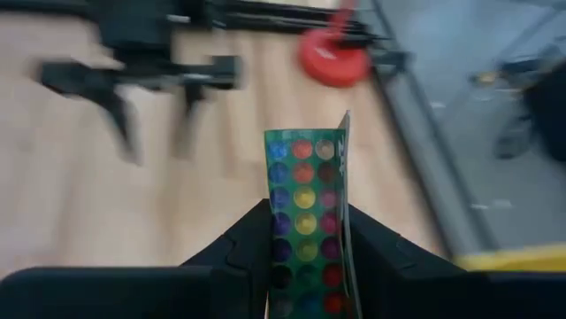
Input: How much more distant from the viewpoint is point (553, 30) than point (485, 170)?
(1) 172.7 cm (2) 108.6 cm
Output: 2
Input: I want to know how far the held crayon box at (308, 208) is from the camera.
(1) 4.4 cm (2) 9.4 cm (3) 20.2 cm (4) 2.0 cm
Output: 2
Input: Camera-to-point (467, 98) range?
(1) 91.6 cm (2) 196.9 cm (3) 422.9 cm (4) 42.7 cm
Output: 2
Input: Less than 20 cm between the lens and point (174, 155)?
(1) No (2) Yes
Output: 1
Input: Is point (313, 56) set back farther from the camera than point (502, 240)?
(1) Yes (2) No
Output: 2
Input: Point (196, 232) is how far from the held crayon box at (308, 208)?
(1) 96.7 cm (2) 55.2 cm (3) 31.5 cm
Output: 3
